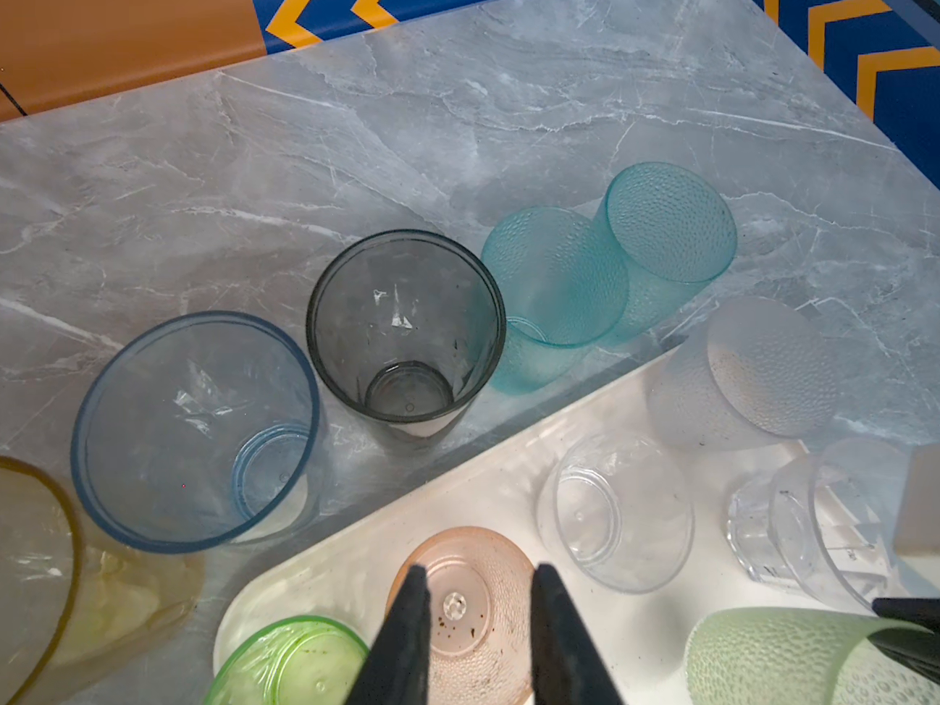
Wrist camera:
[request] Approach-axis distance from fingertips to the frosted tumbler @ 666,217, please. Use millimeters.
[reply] 212 millimeters.
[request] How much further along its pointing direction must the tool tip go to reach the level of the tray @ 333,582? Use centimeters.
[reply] 12.7 centimeters.
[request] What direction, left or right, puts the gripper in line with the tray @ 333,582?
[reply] Left.
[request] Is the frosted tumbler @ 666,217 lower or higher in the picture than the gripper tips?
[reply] Higher.
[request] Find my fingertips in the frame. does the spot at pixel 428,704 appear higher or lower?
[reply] Lower.
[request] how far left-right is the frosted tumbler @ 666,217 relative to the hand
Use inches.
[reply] Right: 4.3 inches.
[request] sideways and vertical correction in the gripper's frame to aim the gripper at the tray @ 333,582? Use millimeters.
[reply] Left: 84 millimeters, then down: 168 millimeters.
